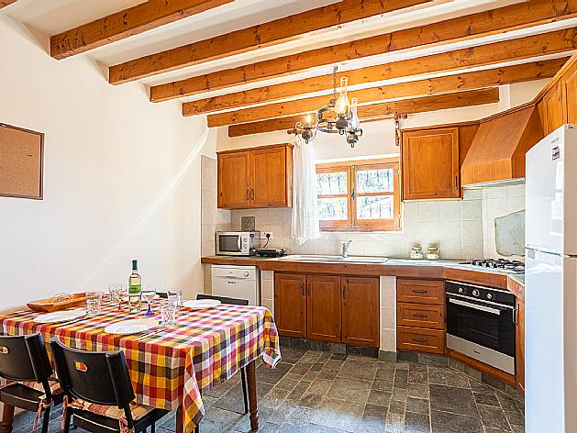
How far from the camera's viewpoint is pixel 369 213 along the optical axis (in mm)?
4474

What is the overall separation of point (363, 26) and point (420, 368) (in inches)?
115

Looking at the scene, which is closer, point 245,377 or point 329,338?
point 245,377

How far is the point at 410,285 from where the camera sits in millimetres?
3554

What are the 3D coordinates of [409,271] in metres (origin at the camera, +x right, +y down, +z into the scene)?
(1.13, 0.51, 3.51)

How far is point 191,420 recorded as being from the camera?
159cm

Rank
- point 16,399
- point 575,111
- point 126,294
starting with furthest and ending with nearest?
1. point 126,294
2. point 575,111
3. point 16,399

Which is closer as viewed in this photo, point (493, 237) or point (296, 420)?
point (296, 420)

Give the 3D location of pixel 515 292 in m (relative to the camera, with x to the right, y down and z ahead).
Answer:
(1.63, 0.54, 2.68)

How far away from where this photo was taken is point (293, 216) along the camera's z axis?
4.50 metres

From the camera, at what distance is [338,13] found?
7.65 feet

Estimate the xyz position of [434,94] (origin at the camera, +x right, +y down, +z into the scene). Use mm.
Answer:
(1362, -1143, 3494)

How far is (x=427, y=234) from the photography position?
409 centimetres

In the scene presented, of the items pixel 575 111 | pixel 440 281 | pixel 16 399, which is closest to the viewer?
pixel 16 399

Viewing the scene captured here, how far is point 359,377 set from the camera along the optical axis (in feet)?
10.7

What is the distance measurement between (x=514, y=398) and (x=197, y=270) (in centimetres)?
331

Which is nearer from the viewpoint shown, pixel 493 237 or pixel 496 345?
pixel 496 345

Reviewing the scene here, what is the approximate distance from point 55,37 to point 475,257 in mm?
4195

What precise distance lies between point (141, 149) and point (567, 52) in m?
3.65

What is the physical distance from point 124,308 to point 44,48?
198 centimetres

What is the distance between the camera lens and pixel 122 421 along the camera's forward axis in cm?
163

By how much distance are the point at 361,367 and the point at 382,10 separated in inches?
115

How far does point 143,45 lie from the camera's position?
2.96m
